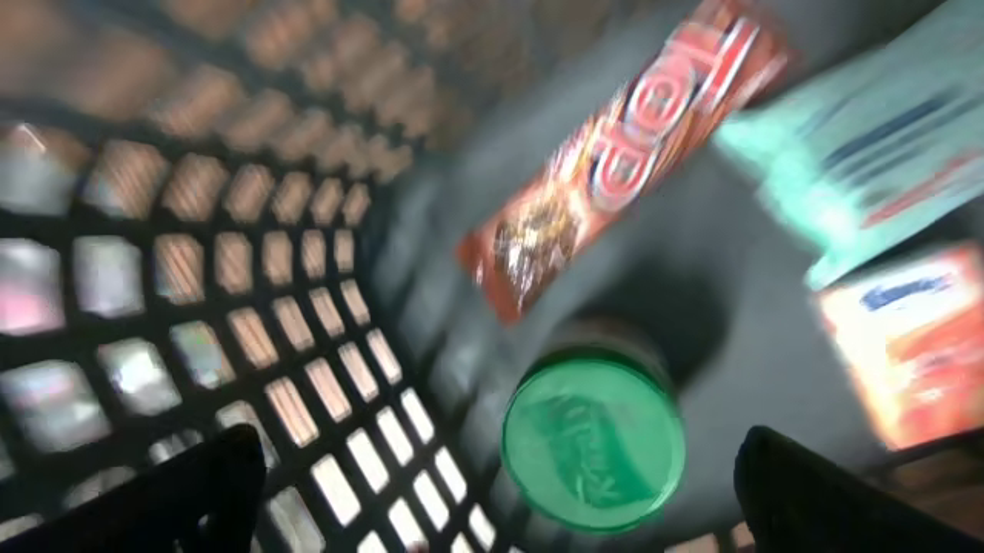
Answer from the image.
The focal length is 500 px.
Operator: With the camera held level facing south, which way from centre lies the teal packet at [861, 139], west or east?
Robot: west
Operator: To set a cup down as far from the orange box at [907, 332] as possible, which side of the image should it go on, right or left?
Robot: left
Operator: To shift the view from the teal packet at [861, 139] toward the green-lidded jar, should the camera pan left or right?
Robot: left
